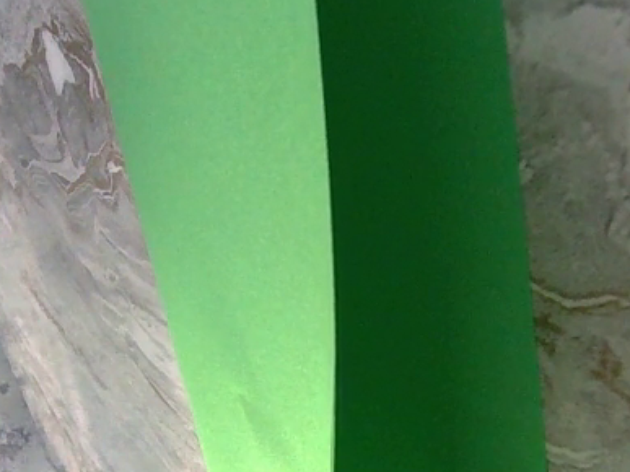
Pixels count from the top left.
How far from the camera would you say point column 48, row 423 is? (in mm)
571 mm
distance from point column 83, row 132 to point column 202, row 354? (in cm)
7.7 cm
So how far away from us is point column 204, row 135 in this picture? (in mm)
120 mm
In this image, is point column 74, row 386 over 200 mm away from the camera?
yes
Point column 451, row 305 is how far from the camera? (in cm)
8.0 cm
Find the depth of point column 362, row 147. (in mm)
80 mm
